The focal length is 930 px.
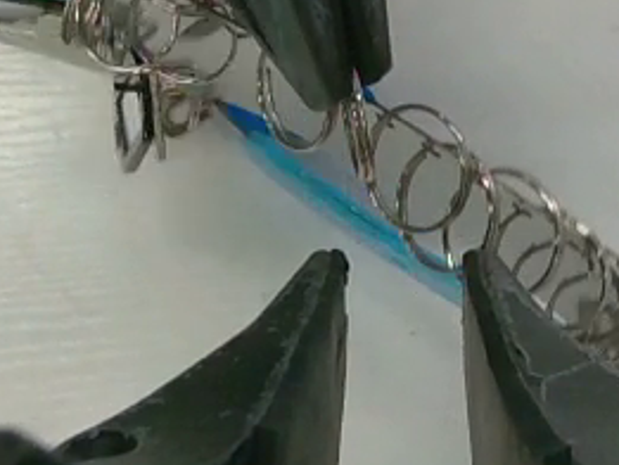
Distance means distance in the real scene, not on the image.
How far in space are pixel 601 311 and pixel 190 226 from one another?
0.15 metres

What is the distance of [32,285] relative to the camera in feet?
0.92

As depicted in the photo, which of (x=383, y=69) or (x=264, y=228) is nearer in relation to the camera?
(x=383, y=69)

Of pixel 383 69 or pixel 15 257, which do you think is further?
pixel 15 257

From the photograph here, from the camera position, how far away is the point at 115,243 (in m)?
0.28

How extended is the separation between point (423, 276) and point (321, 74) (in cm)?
15.2

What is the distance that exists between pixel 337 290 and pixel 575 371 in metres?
0.04

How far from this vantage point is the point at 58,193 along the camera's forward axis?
283 millimetres

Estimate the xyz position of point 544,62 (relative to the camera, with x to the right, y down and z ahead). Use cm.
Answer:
(8.0, -5.8, 30.7)

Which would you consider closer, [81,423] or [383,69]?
[383,69]

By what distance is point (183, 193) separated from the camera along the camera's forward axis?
0.942ft

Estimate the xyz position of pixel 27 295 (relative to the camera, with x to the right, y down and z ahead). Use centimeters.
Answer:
(-8.0, 1.7, 27.9)

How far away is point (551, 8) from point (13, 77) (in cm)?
17.6

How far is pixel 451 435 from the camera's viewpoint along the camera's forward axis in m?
0.29

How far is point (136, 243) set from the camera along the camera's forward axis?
284 mm

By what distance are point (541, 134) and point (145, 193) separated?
0.425 ft

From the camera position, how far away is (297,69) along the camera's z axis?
0.15 meters

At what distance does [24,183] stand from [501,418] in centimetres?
21.9

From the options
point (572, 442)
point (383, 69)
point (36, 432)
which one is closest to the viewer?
point (572, 442)

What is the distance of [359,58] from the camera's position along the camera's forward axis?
152mm

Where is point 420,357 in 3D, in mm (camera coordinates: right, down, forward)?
(35, 38, 290)

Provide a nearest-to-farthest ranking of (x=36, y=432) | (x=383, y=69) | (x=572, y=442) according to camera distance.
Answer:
(x=572, y=442), (x=383, y=69), (x=36, y=432)

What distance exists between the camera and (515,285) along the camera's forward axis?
0.405 feet
